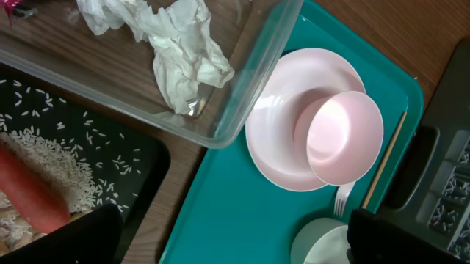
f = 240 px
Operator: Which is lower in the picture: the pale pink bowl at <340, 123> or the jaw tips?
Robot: The jaw tips
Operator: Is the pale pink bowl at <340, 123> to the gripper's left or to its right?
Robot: Right
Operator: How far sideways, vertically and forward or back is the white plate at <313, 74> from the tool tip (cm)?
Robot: 10.4 centimetres to the right, 0.3 centimetres up and 24.8 centimetres forward
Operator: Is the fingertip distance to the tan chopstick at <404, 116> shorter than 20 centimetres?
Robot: No
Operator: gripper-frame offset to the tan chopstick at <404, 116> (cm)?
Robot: 27.6 centimetres to the right, 7.4 centimetres down and 29.0 centimetres forward
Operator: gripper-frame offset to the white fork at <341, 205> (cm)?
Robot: 16.4 centimetres to the right, 19.1 centimetres down and 20.9 centimetres forward
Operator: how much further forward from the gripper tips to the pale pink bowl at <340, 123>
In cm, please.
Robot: 24.3 centimetres
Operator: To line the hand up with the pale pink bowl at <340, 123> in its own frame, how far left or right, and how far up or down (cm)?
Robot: 15.0 centimetres to the right and 6.6 centimetres down
